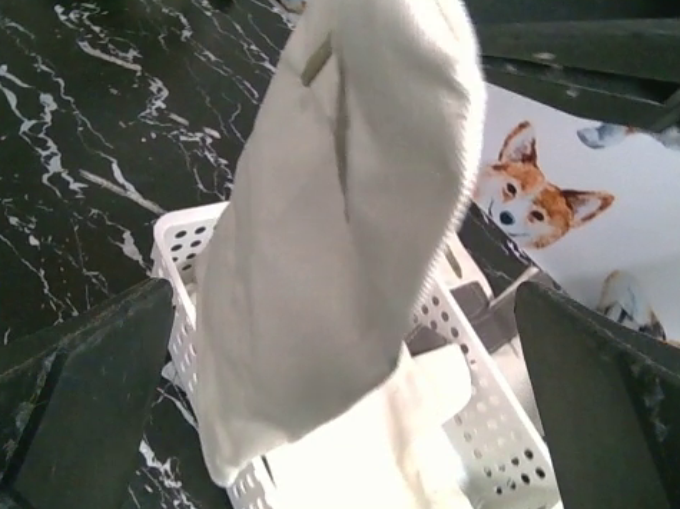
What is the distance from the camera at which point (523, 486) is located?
16.90 inches

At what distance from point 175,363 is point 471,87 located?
35.9cm

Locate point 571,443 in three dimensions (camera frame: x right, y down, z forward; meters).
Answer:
(0.047, 0.038, 0.114)

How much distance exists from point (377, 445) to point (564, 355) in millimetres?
305

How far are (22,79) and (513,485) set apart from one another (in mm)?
534

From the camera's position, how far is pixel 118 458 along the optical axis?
0.387 ft

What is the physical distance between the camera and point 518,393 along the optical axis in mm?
528

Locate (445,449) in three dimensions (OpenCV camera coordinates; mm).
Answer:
(87, 159, 465)

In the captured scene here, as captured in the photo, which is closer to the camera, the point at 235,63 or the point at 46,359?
the point at 46,359

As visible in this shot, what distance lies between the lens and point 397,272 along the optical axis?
127mm

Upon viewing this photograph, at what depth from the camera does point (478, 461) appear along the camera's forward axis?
455 millimetres

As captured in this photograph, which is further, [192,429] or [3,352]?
[192,429]

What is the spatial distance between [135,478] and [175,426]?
0.134ft

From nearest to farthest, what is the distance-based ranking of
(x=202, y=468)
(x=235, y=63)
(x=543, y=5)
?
(x=543, y=5)
(x=202, y=468)
(x=235, y=63)

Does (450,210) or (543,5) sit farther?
(543,5)

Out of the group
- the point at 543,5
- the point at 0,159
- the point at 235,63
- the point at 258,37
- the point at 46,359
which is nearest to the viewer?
the point at 46,359

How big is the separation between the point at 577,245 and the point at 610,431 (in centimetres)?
65.9

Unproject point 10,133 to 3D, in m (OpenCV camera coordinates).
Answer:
(-0.270, -0.099, 0.454)

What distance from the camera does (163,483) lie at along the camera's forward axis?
369 mm

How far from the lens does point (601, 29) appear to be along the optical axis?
122mm

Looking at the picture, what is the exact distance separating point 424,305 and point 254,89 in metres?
0.317

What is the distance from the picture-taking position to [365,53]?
0.341 ft

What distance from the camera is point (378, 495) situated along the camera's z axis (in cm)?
38.4
